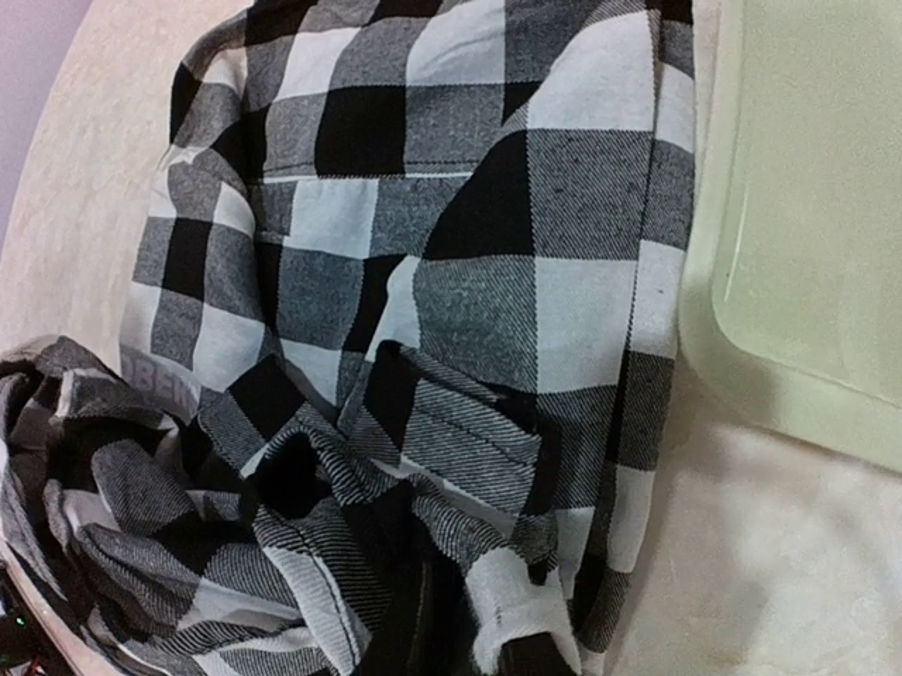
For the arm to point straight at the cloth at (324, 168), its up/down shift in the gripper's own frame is seventy-two millimetres up.
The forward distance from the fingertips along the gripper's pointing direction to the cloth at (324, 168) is one hundred thirty-nine millimetres.
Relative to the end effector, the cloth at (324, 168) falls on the left.
